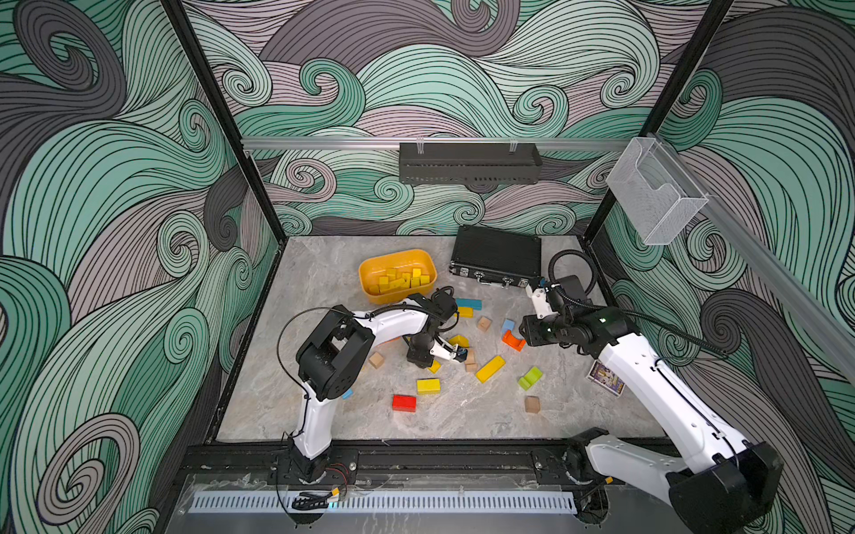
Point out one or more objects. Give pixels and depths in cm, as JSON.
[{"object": "yellow block near red", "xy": [425, 386], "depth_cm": 84.0}, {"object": "black electronics box", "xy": [481, 254], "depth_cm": 112.1}, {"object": "white cable duct", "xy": [534, 501], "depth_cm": 71.4}, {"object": "green arch block", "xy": [534, 376], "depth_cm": 87.6}, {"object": "natural wood square block", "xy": [483, 323], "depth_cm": 97.3}]
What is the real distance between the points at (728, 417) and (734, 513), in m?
0.468
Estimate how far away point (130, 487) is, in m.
0.626
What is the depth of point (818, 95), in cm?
55.6
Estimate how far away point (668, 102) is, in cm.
87.0
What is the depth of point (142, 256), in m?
0.654
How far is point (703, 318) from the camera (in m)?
0.788
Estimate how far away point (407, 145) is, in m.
0.953
